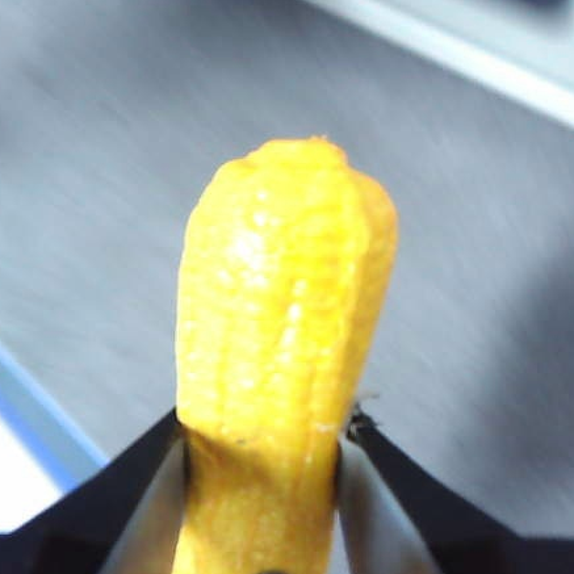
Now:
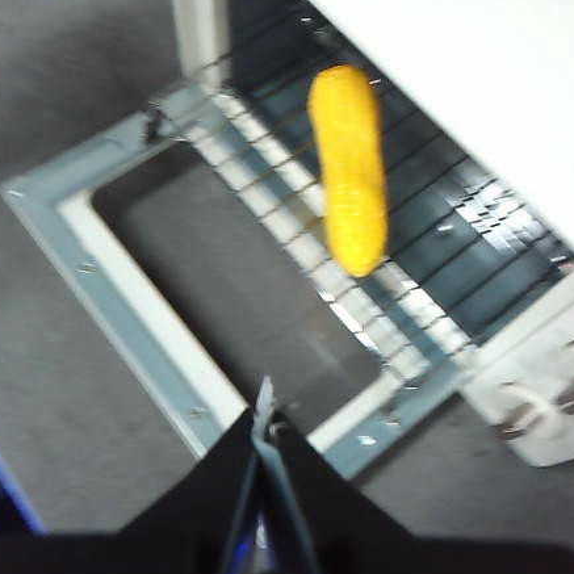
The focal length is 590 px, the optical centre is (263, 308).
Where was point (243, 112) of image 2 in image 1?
out of view
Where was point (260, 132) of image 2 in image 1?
out of view
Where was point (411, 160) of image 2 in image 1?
out of view
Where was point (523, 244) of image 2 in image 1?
out of view
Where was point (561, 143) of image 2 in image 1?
out of view
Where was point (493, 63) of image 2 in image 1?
out of view
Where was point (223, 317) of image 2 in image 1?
hidden
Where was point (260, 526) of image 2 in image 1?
on the gripper
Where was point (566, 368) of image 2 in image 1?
out of view
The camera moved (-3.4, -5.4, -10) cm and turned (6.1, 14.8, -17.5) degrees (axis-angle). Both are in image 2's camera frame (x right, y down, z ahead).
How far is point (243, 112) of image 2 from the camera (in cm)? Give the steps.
Same point in image 1: out of view, so can't triangulate
Estimated depth ≈ 42.8 cm
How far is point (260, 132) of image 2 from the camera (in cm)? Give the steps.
Same point in image 1: out of view, so can't triangulate
Estimated depth ≈ 41.9 cm
